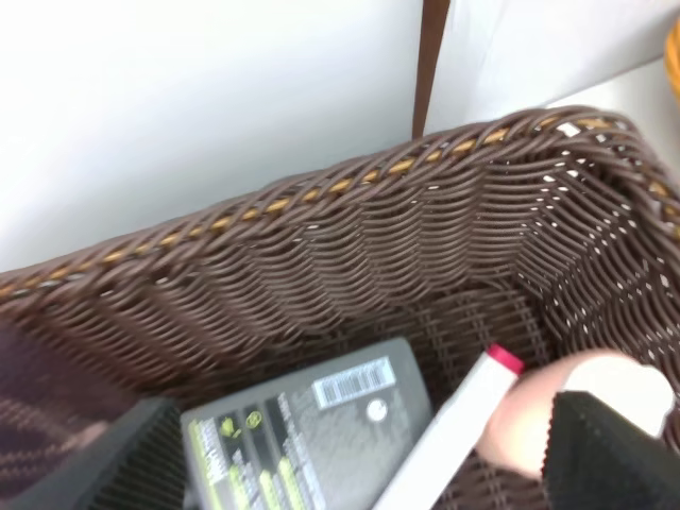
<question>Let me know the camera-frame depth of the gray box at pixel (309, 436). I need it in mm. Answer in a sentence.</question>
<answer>The gray box at pixel (309, 436) lies at roughly 255 millimetres from the camera.</answer>
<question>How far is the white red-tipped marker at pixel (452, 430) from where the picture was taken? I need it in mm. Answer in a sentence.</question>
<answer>The z-distance from the camera to the white red-tipped marker at pixel (452, 430) is 234 millimetres.</answer>
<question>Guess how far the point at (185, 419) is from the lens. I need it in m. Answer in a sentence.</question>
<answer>The range from the camera to the point at (185, 419) is 0.261 metres.</answer>
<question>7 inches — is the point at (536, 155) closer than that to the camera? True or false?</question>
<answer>False</answer>
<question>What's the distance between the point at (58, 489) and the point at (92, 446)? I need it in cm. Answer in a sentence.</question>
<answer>The point at (58, 489) and the point at (92, 446) are 1.2 centimetres apart.</answer>
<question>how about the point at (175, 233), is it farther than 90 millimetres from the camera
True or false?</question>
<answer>True</answer>
